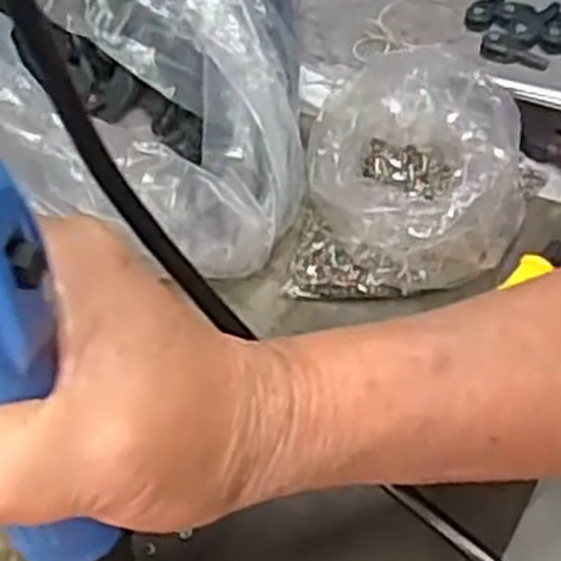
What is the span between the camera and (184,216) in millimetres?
382

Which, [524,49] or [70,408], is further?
[524,49]

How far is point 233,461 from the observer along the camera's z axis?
0.220m

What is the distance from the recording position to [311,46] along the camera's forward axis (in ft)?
1.658

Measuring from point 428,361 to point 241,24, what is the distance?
0.216 metres

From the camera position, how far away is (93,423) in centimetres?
19.4

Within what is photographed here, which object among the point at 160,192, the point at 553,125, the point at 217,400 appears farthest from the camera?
the point at 553,125

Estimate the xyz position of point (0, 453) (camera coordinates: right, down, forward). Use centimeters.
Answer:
(-5.5, 3.4, 18.5)

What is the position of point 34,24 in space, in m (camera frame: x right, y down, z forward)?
(-0.054, -0.056, 0.200)

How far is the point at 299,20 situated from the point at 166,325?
34.0 centimetres

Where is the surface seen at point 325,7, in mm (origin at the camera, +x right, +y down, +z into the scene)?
(25, -153, 521)

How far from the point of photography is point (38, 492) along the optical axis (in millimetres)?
187

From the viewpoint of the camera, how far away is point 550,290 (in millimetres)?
276

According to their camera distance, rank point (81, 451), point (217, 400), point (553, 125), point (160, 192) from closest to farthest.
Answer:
point (81, 451)
point (217, 400)
point (160, 192)
point (553, 125)

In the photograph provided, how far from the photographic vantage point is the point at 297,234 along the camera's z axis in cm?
42.0

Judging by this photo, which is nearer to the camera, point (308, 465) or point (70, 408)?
point (70, 408)

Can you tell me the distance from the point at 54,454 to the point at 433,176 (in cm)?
28.1

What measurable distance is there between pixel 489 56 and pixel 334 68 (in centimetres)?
7.9

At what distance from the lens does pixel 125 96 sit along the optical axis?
47.5cm

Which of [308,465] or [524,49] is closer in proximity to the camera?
[308,465]

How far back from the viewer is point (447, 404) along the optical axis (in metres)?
0.249

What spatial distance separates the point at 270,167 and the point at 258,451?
19.8 centimetres

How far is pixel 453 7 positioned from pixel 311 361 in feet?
1.076
